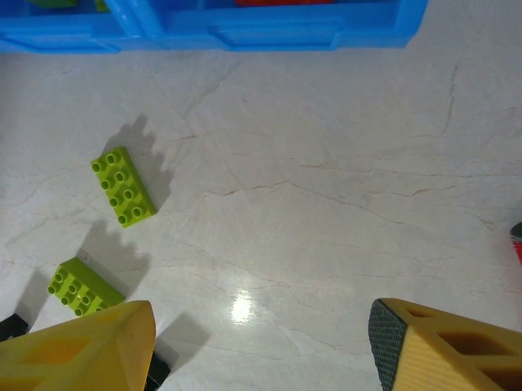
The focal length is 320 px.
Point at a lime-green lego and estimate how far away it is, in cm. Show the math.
Position in the image: (118, 177)
Edges: (107, 154), (140, 220)
Apparent span = sqrt((140 - 107)^2 + (220 - 154)^2) = 74 px
Physical span: about 6.1 cm
Depth = focal length * physical span / apparent span = 320 * 6.1 / 74 = 26.4 cm
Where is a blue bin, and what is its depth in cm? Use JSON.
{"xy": [136, 24], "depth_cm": 18.4}
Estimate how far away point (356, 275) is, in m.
0.247
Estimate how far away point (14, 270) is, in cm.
32.3
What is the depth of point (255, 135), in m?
0.245
